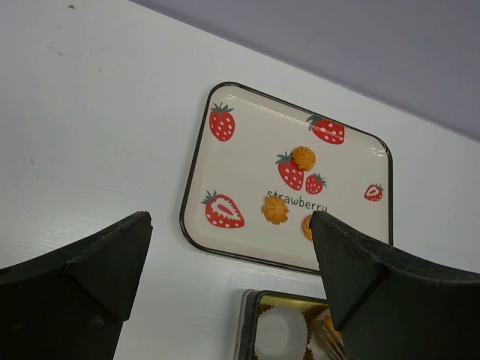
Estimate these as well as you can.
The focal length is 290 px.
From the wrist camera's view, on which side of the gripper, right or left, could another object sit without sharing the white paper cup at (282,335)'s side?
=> left
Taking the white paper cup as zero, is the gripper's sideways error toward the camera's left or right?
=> left
